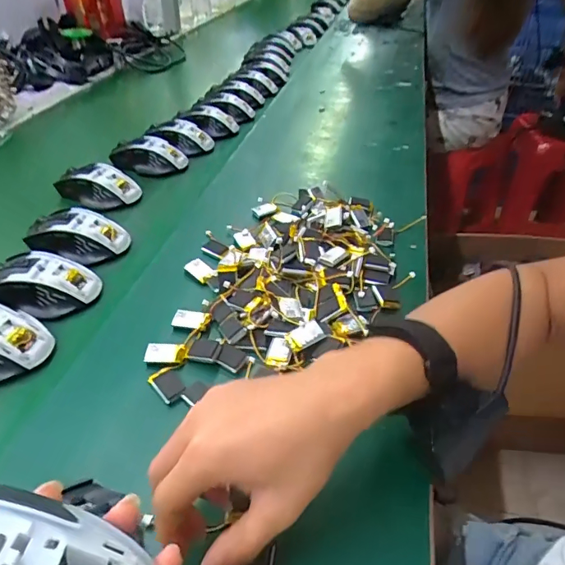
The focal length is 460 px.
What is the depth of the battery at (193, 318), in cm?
43.5
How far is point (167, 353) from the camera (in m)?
0.40
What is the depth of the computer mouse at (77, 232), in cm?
52.6
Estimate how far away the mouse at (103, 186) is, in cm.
62.1
